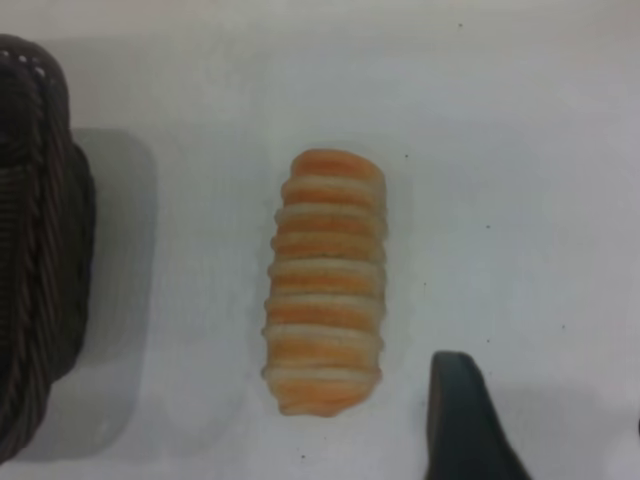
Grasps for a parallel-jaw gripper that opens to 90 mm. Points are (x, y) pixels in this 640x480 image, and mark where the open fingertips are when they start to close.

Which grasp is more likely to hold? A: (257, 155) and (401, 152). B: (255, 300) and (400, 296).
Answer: B

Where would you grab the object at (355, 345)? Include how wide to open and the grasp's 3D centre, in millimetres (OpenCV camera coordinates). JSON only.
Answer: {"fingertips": [[252, 280], [405, 286]], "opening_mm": 85, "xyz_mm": [7, 21, 339]}

